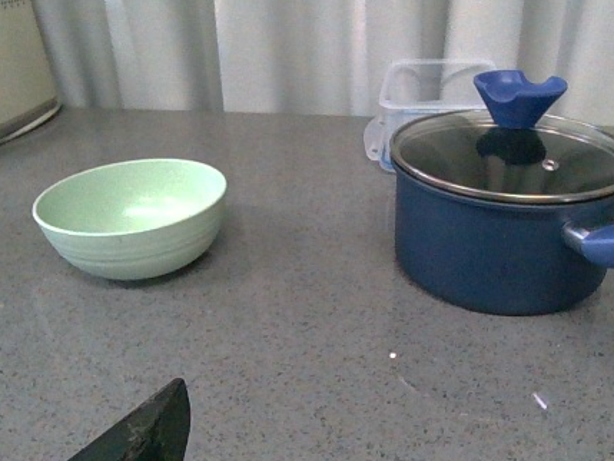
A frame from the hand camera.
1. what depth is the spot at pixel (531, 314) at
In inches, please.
around 14.2 inches
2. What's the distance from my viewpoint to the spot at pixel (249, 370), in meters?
around 0.333 meters
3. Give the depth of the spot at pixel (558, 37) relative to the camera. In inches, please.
around 27.5 inches
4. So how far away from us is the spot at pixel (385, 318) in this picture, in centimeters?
around 37.1 centimeters
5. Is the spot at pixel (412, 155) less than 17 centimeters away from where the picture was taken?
no
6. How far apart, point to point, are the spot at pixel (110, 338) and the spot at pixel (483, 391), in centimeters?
around 23.1 centimeters
